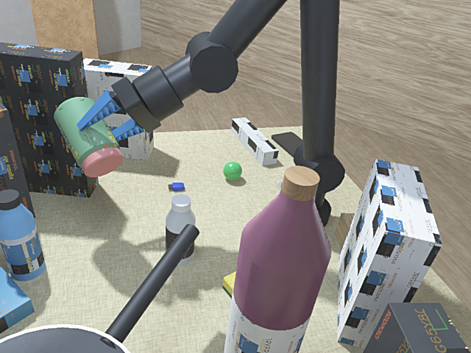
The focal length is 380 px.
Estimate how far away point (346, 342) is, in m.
0.541
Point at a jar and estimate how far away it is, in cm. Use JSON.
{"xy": [89, 141], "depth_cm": 54.4}
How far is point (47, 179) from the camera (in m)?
0.731
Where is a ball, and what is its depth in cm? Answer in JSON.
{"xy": [232, 170], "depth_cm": 82.5}
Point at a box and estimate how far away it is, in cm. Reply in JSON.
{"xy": [255, 141], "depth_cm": 93.4}
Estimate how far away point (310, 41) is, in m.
0.547
